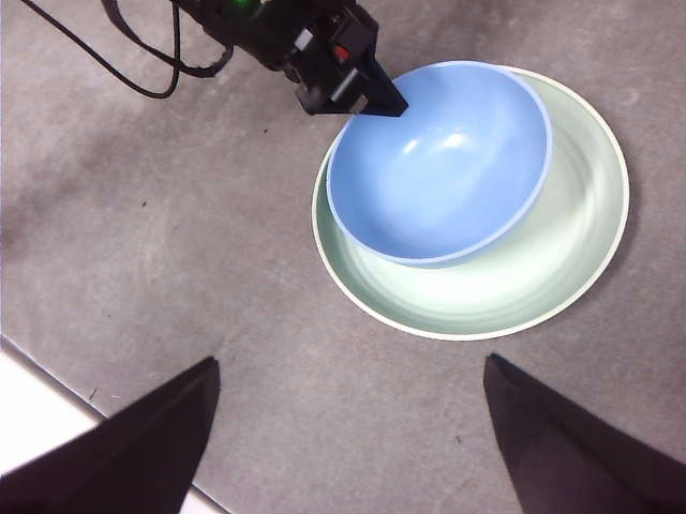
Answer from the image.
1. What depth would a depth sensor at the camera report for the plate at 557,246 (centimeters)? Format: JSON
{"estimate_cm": 30.9}
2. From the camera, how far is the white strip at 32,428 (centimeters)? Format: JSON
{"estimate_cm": 36.4}
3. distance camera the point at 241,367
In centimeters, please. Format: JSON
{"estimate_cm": 34.1}
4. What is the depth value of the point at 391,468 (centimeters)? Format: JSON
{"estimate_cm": 29.1}
